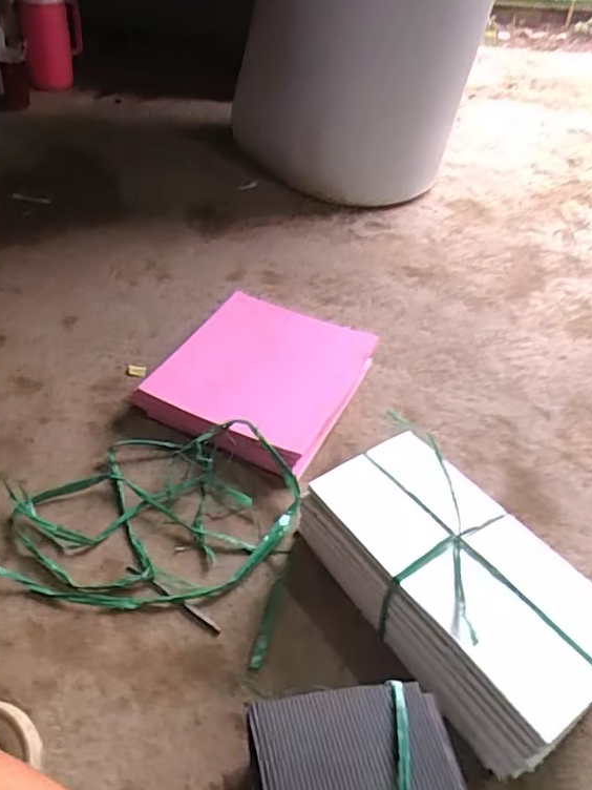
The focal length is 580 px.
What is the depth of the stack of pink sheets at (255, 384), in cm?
85.6
